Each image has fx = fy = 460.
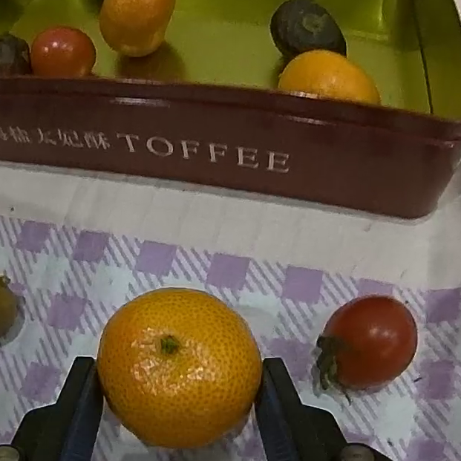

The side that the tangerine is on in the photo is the left.
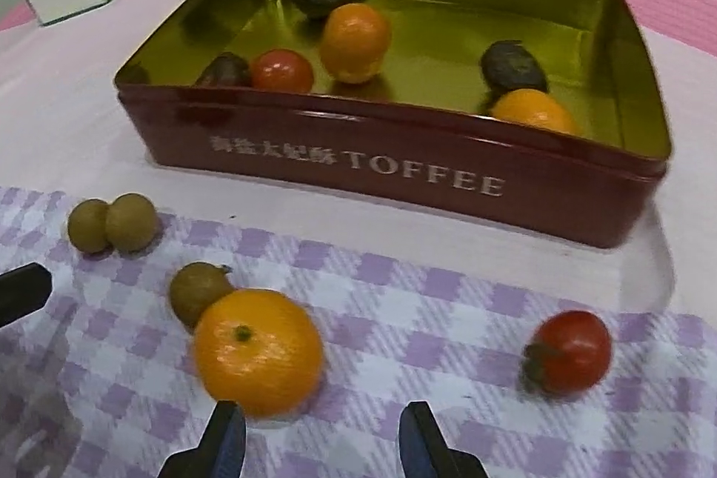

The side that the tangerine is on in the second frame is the right.
